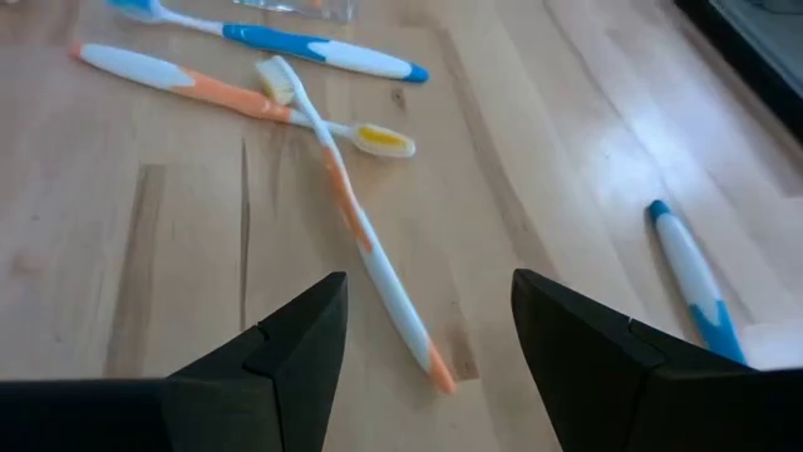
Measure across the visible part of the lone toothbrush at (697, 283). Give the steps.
Real size ≈ 1.6 cm
Opposite edges: (680, 291), (712, 277)
Size in the image = √((712 − 680)² + (291 − 277)²) = 35 px
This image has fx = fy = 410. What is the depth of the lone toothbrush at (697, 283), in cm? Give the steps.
Distance from the camera = focal length × real size ÷ size in the image = 410 × 1.6 ÷ 35 = 18.7 cm
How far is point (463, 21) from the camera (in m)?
0.285
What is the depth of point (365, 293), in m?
0.167
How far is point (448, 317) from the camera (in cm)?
16.8
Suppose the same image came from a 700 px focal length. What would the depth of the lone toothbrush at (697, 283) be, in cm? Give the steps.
Distance from the camera = focal length × real size ÷ size in the image = 700 × 1.6 ÷ 35 = 32.0 cm
